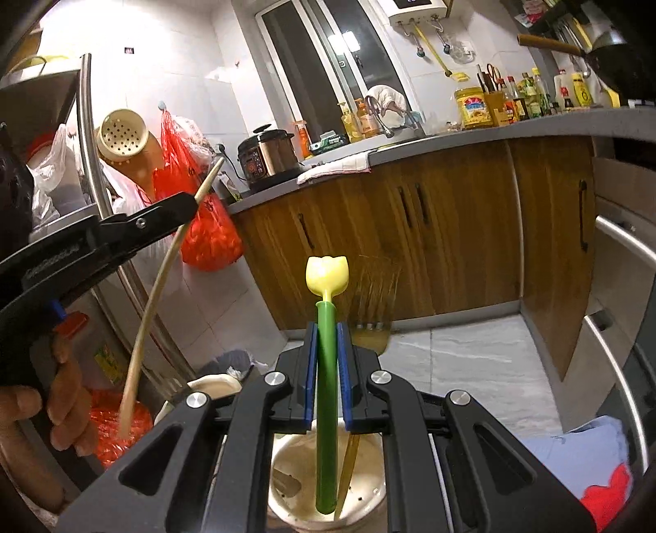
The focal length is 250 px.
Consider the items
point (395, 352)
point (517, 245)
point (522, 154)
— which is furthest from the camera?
point (395, 352)

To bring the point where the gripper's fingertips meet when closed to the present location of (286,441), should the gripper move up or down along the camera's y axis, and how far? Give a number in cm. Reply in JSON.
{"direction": "down", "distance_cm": 7.7}

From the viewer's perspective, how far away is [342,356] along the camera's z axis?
9.6 centimetres

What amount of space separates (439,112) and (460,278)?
2.898ft

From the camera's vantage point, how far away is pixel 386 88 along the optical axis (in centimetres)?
95.7

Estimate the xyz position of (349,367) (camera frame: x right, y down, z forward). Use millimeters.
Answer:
(9, 36, 87)

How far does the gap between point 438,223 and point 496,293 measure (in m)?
0.40

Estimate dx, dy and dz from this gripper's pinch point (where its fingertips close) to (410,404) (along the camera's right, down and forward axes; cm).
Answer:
(2.5, 0.5, -6.4)

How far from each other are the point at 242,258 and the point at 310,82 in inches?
48.27

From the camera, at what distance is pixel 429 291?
97.1cm

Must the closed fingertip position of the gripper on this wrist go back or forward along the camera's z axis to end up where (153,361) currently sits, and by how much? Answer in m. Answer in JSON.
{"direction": "forward", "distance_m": 0.508}

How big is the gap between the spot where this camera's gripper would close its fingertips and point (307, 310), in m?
1.10

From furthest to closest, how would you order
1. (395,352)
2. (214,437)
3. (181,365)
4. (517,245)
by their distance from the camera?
(395,352) > (517,245) > (181,365) > (214,437)

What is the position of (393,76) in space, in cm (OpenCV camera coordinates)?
(42.5, -119.7, 119.1)

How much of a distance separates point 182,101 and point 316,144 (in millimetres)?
838

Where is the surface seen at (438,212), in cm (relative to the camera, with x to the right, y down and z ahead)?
(40.6, -20.2, 82.4)

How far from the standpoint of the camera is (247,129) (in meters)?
1.31

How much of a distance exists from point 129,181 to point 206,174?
340 mm

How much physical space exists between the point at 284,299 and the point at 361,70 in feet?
4.84

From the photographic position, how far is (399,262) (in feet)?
3.14

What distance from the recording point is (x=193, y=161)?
784 mm

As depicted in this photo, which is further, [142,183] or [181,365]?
[142,183]

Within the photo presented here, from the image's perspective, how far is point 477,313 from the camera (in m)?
0.94

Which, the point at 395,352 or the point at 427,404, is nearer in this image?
the point at 427,404

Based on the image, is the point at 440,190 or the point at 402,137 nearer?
the point at 440,190

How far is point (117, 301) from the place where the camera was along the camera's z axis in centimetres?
57.2

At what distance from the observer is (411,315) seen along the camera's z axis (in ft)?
3.44
